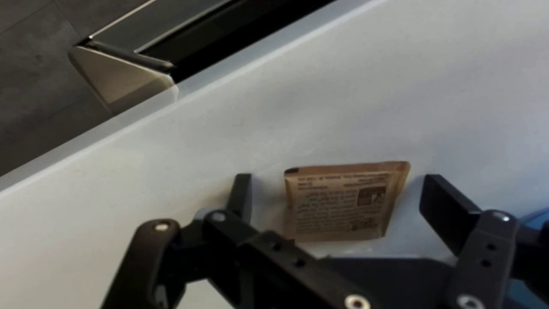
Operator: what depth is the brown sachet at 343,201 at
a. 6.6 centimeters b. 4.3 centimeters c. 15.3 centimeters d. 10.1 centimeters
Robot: c. 15.3 centimeters
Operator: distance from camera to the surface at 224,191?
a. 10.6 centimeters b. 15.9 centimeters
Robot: b. 15.9 centimeters
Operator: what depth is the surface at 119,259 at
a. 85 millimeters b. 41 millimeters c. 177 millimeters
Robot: c. 177 millimeters
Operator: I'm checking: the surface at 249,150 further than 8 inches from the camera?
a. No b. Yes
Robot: a. No
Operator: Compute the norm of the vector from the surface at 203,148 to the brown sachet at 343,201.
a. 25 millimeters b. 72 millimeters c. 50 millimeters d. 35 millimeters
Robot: b. 72 millimeters
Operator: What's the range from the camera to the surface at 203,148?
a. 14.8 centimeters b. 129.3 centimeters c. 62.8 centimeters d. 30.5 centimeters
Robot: a. 14.8 centimeters
